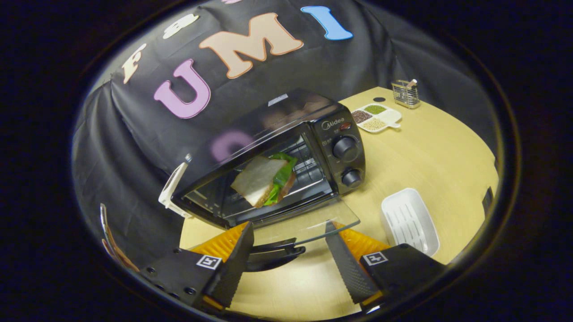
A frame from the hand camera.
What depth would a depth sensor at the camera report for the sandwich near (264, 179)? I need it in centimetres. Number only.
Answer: 24.7
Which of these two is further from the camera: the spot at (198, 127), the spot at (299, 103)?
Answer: spot at (198, 127)
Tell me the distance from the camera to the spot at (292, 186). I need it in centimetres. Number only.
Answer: 26.2
